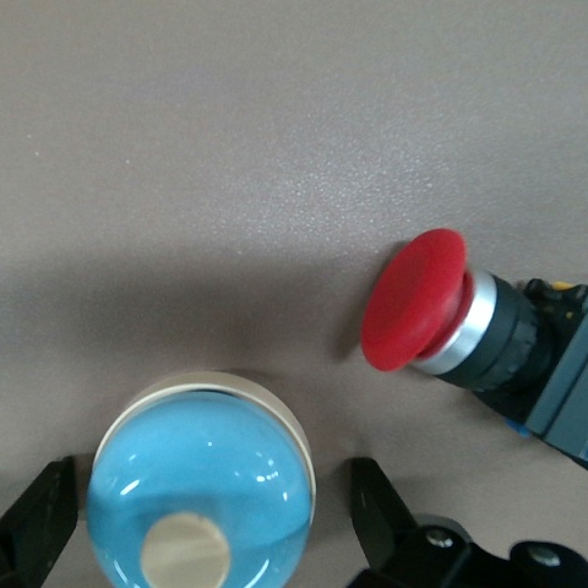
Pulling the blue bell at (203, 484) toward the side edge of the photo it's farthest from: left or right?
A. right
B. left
A
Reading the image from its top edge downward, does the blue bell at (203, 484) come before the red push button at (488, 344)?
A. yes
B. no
B
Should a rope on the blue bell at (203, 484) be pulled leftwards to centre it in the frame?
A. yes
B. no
B
